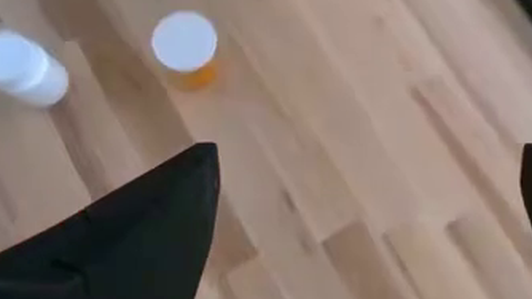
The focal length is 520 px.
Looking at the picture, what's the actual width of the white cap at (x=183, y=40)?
Close to 4.6 centimeters.

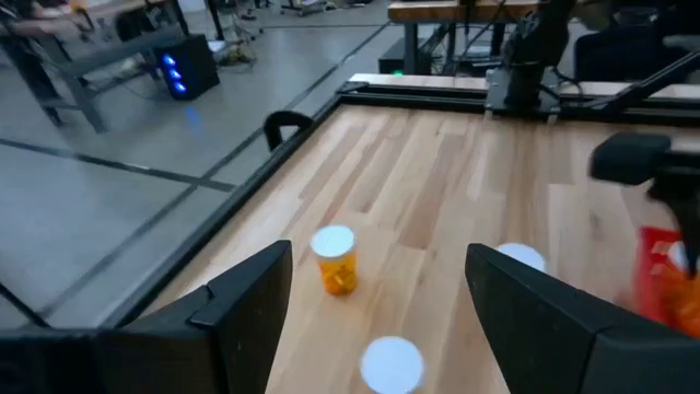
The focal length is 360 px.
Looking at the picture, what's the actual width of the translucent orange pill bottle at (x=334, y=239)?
Close to 3.9 centimeters.

